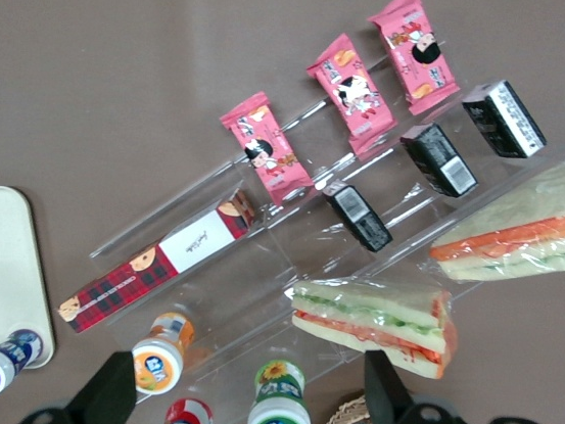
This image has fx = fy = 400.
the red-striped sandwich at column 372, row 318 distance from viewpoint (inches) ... 12.6
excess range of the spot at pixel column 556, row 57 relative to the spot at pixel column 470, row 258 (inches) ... 5.7
